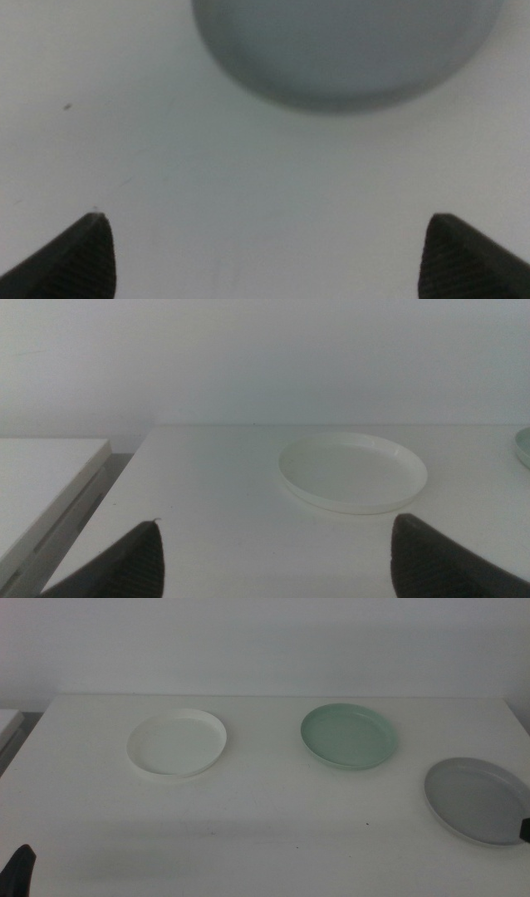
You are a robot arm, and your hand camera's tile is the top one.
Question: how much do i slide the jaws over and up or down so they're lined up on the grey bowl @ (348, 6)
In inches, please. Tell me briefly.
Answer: Shift 2.4 in to the right and 1.1 in up.

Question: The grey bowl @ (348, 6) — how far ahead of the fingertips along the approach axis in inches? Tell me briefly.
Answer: Roughly 8.6 in.

